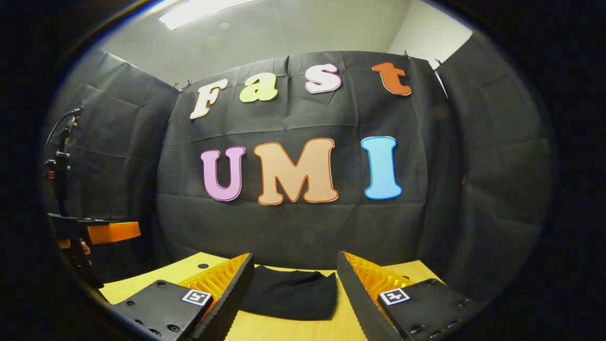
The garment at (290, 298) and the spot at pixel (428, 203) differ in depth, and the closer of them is the garment at (290, 298).
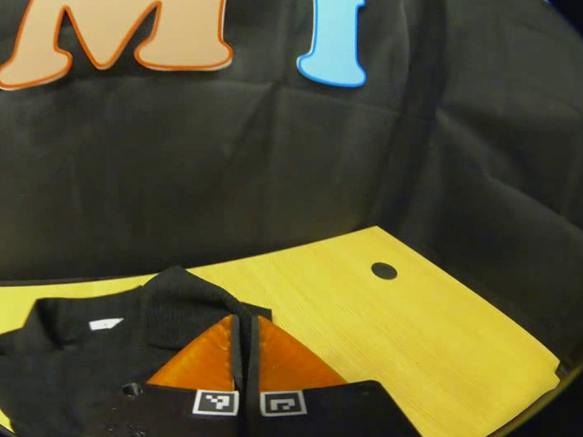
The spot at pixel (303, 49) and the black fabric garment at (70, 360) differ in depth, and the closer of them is the black fabric garment at (70, 360).
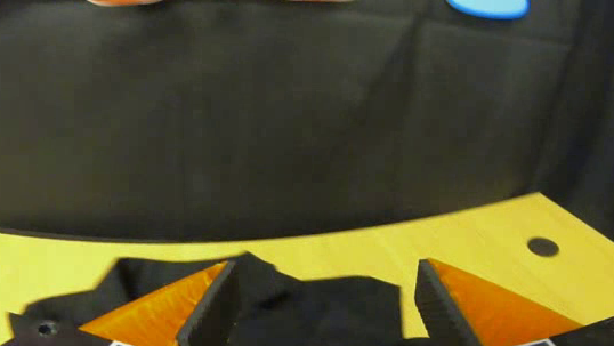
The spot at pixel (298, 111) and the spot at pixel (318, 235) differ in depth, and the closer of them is the spot at pixel (298, 111).
